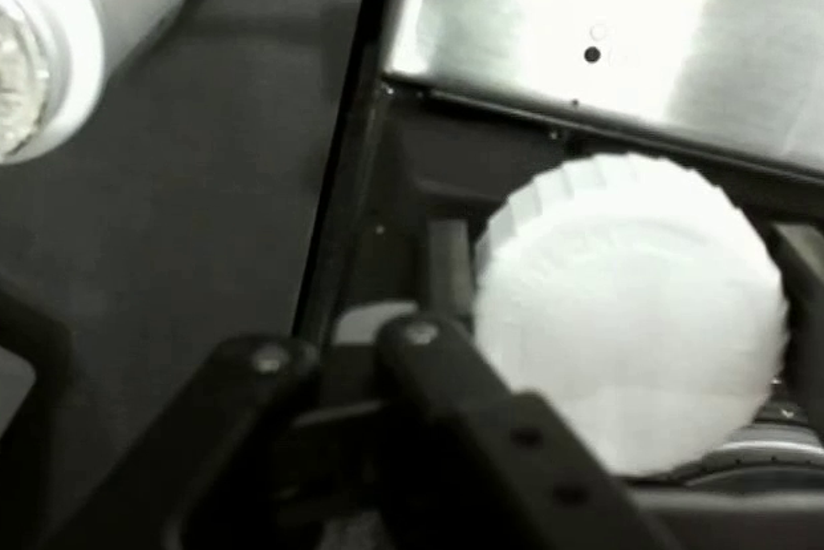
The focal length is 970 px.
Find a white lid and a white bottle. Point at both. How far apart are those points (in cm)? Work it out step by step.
White lid: pixel (636, 336), depth ≈ 15.9 cm
White bottle: pixel (8, 5), depth ≈ 17.1 cm
Offset across the image ≈ 12.2 cm
Depth offset = 17.1 - 15.9 = 1.2 cm
Total distance = √(offset across the image² + depth offset²) = √(12.2² + 1.2²) = 12.3 cm
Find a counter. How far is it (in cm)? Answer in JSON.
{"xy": [228, 157], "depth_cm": 29.3}
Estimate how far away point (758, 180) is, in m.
0.21
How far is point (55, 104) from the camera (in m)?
0.18
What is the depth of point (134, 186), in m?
0.30
